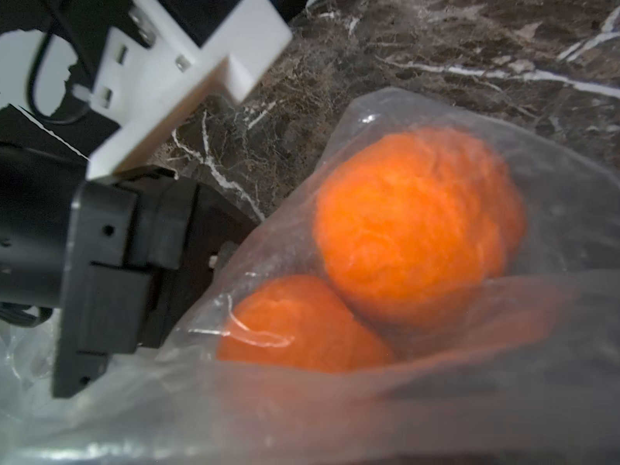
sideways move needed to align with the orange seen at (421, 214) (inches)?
Around 2.0 inches to the right.
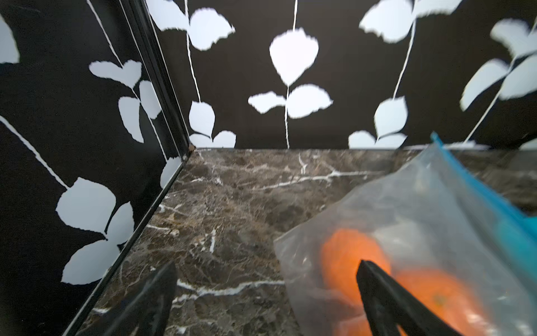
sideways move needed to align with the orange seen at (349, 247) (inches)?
Around 4.0 inches to the right.
